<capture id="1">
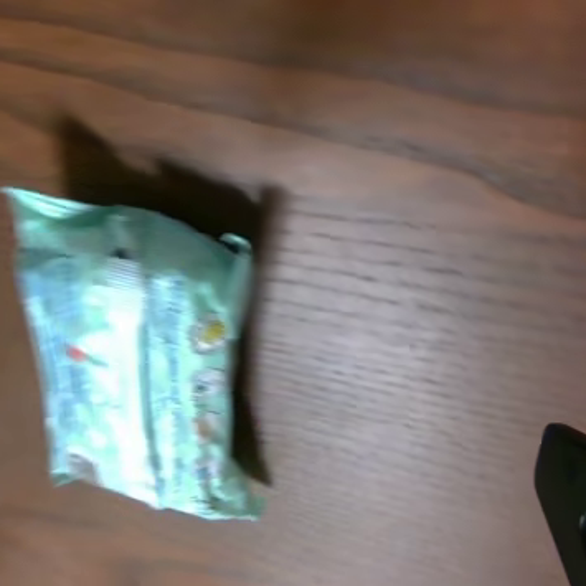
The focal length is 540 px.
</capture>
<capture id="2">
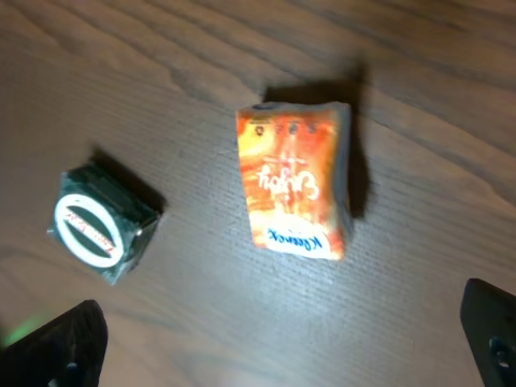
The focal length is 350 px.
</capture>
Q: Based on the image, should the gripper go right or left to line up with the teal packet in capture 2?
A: Left.
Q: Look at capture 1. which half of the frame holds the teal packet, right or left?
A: Left.
